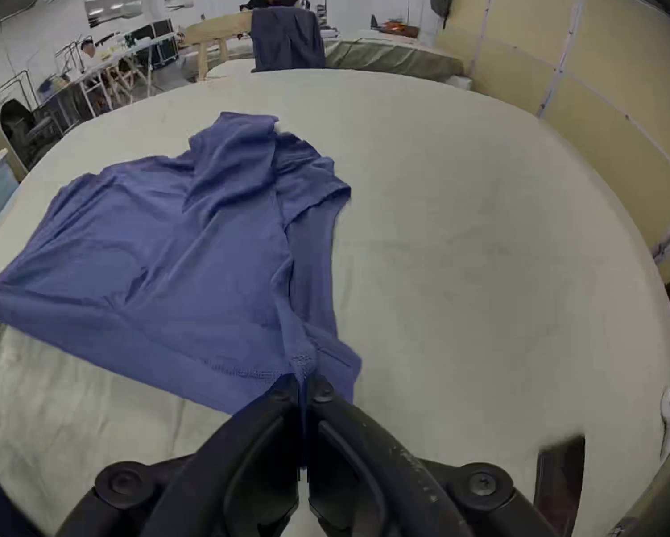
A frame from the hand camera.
From the camera, how far is the spot at pixel [280, 126] in centimeters? 39.8 cm.
Distance of the spot at pixel [416, 278] from camera < 57 cm? Yes.
Depth check: which is nearer the camera, the spot at pixel [144, 435] or the spot at pixel [468, 89]? The spot at pixel [144, 435].
What is the depth value of the spot at pixel [493, 228] in centimeters? 28.5 cm.
distance from camera to the spot at pixel [250, 108] in centimeters? 45.2 cm.
Guess how far the spot at pixel [357, 60] is from the lens. Report lengths in centimeters. 132.6 cm.
